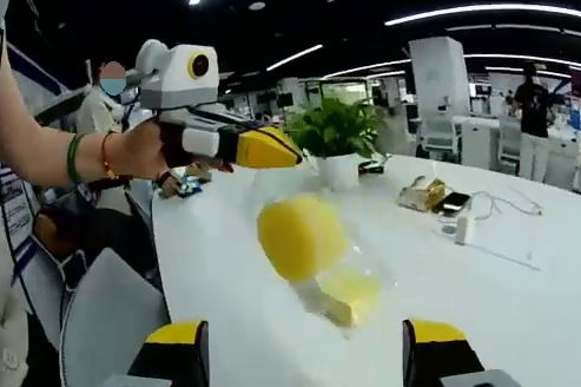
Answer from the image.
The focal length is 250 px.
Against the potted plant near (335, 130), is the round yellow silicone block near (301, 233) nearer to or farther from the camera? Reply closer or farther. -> closer
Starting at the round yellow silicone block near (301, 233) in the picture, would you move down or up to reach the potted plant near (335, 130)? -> up
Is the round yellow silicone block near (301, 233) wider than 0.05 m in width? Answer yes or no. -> yes
